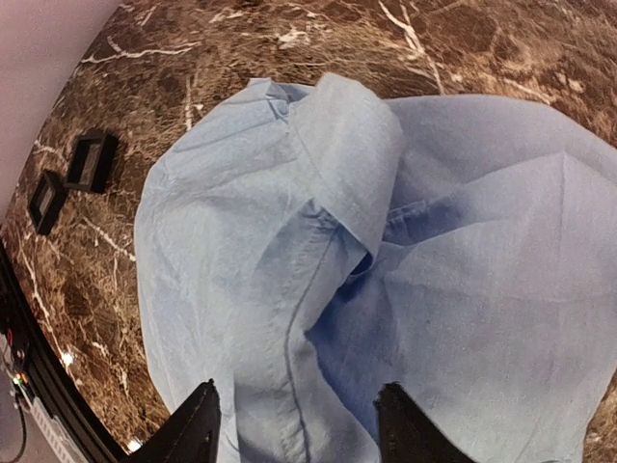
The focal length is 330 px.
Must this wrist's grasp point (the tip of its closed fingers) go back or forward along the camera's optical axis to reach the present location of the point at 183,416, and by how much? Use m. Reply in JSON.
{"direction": "back", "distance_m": 0.023}

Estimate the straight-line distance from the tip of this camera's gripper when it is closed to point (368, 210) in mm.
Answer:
67

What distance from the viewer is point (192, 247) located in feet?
0.504

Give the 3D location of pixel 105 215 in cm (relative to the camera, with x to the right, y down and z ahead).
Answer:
(-21.6, -1.9, 32.4)

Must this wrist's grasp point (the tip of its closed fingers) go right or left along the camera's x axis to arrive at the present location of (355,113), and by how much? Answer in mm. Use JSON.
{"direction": "right", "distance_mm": 20}

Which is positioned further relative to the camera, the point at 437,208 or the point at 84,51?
the point at 84,51

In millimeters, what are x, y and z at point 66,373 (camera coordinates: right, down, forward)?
(-295, 178, 318)

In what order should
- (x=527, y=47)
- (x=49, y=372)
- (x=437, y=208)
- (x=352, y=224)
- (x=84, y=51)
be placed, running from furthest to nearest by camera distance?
(x=84, y=51)
(x=49, y=372)
(x=527, y=47)
(x=437, y=208)
(x=352, y=224)

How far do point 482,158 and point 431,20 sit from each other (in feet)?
0.482

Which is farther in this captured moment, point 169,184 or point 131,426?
point 131,426

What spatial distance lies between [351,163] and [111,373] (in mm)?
329

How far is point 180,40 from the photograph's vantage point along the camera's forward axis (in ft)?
1.100

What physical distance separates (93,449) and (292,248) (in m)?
0.399

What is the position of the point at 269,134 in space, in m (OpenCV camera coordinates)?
(-0.020, -0.064, 0.210)

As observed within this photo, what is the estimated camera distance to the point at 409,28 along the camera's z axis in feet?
0.799

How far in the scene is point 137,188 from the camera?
31.2 centimetres

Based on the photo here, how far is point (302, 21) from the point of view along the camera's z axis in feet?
0.920

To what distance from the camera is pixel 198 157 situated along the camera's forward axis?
0.224 meters

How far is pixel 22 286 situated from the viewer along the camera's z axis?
14.86 inches

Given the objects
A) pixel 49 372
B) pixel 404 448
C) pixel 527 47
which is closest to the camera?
pixel 404 448

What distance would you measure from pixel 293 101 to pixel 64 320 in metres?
0.366

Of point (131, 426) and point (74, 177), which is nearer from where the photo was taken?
point (131, 426)

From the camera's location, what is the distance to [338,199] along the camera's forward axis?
11.1 cm

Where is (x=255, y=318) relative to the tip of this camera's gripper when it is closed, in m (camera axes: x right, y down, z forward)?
(-0.015, -0.023, 0.013)

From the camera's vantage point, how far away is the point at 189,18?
34.0 cm

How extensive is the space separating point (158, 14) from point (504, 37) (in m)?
0.431

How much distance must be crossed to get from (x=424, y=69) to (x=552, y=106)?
0.363 ft
